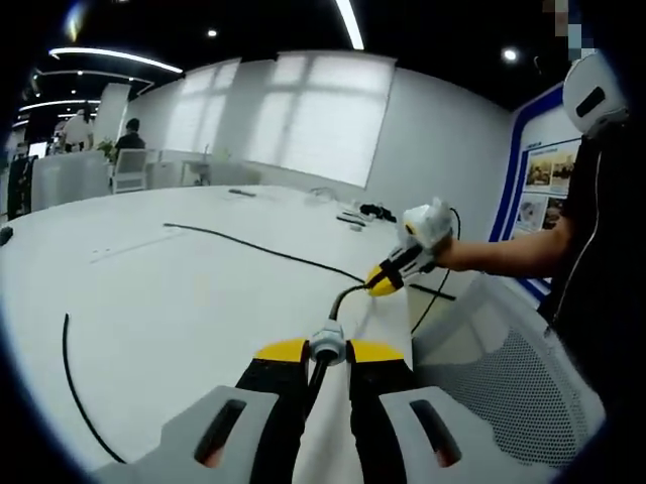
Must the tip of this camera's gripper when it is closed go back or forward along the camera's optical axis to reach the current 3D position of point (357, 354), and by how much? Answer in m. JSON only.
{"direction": "back", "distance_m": 0.025}

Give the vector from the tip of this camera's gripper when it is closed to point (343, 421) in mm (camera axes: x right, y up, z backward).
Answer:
(14, -125, -45)

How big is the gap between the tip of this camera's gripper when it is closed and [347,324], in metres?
0.230

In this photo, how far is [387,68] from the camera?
198.9 cm

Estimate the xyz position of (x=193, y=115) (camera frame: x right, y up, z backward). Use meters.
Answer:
(-2.504, 2.415, -2.901)

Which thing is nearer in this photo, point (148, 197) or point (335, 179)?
point (148, 197)

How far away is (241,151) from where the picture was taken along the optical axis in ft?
9.158

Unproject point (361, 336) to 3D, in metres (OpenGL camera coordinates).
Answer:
(0.056, -0.145, -0.308)

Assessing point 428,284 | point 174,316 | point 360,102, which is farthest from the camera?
point 428,284

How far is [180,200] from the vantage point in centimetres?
74.2

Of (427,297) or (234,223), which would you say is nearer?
(234,223)

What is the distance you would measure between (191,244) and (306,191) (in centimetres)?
234.1

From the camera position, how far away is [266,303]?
0.328 m

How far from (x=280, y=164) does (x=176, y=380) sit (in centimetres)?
284.7

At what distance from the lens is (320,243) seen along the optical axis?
2.229ft

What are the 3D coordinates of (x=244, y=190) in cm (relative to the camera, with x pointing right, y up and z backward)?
(-54.6, 35.9, -132.9)

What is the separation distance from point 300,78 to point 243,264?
9.922 ft

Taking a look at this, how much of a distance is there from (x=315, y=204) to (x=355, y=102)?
1755mm

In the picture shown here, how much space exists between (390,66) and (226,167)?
2403 millimetres

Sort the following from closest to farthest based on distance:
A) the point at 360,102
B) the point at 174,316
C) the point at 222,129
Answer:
the point at 174,316
the point at 360,102
the point at 222,129

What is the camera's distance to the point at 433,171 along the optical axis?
219.2 centimetres

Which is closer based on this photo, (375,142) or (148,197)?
(148,197)

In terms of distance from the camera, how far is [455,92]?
1823 millimetres

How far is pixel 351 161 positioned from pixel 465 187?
1.443 meters

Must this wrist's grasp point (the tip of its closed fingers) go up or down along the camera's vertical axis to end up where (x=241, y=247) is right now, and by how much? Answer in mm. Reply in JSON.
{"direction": "up", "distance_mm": 48}

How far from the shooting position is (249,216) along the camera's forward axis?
30.31 inches

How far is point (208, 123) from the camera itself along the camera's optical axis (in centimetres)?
284.5
